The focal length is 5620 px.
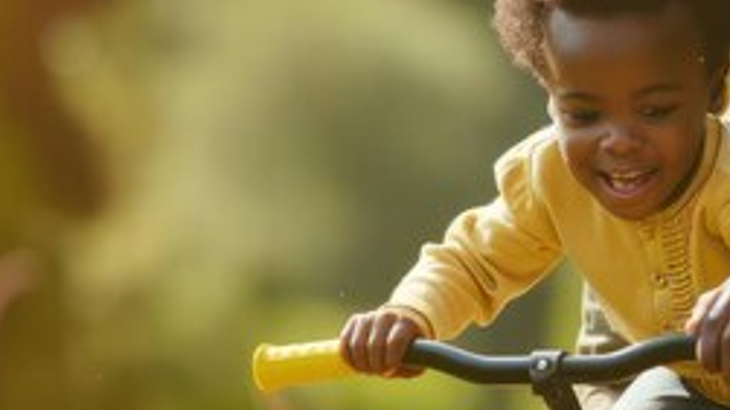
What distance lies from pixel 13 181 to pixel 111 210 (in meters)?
16.6

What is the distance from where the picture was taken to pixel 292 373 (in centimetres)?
741

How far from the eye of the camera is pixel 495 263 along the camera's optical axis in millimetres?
8138

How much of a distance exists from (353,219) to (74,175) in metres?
20.7

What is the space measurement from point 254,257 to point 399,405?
10.2 feet

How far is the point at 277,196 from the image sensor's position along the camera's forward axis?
239ft

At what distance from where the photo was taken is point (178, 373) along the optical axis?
62.5m

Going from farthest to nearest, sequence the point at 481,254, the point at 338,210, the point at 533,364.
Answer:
the point at 338,210, the point at 481,254, the point at 533,364

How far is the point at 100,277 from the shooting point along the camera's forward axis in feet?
201

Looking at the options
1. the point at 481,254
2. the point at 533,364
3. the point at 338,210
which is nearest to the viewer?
the point at 533,364

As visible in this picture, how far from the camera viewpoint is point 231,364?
64.1m

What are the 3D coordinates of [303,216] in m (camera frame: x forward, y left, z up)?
(72.04, 0.78, -0.15)

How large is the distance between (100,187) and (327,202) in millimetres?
20429

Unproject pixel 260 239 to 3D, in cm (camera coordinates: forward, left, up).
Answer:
(7093, 132, -44)

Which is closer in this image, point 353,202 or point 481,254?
point 481,254

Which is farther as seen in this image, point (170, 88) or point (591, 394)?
point (170, 88)

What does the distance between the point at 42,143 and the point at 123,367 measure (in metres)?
3.28

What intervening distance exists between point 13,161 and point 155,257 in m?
22.5

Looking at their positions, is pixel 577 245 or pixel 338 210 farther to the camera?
pixel 338 210

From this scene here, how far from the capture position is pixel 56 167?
50.9 metres

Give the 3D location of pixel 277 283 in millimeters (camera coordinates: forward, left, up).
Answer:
(71165, 1105, -994)

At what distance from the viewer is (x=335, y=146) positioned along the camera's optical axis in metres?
73.4

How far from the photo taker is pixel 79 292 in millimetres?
55609
